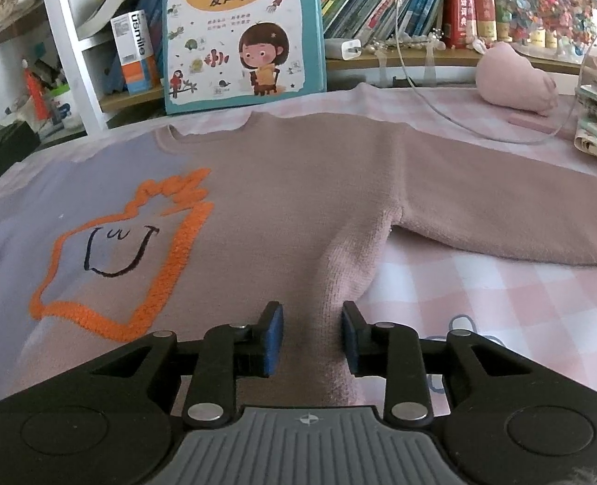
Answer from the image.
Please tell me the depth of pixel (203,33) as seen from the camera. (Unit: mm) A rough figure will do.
431 millimeters
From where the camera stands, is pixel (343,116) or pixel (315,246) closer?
Pixel (315,246)
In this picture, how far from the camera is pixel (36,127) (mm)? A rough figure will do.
612 millimeters
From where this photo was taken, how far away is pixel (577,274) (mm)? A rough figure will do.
160 millimeters
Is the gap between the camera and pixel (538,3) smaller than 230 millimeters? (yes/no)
No
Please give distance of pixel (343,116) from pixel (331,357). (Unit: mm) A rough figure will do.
253 millimeters
